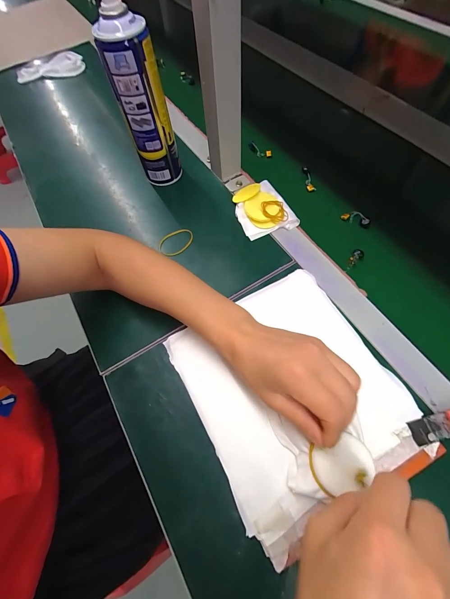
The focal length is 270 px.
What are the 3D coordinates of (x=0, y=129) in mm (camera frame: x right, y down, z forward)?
(-1371, -1041, 1624)

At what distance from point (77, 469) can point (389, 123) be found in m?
0.804

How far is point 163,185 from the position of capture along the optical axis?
18.91 inches

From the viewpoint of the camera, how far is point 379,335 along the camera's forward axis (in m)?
0.335

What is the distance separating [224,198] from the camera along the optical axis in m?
0.461

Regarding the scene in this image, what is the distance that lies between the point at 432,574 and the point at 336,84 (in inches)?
31.30

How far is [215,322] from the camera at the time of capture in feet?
0.906

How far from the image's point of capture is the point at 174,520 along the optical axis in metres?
0.264

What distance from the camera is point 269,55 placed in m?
0.697

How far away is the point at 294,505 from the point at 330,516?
0.085 metres

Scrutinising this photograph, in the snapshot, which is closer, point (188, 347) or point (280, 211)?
point (188, 347)

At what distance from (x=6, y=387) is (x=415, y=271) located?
1.621 ft

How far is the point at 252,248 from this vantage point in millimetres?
408

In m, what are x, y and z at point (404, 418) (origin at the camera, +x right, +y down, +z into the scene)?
(0.189, 0.126, 0.281)

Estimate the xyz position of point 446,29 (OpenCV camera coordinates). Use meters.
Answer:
(0.561, -0.686, 0.674)

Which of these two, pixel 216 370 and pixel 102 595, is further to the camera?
pixel 102 595

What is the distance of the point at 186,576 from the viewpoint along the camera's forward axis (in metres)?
0.239

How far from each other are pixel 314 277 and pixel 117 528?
0.428 m

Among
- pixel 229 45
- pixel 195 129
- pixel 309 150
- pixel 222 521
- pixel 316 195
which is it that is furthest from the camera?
pixel 309 150

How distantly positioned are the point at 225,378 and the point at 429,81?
1.473m

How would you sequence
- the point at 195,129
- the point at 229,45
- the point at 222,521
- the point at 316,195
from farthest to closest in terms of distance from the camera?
the point at 195,129, the point at 316,195, the point at 229,45, the point at 222,521

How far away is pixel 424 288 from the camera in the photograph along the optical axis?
13.89 inches

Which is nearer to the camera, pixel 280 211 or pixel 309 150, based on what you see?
pixel 280 211
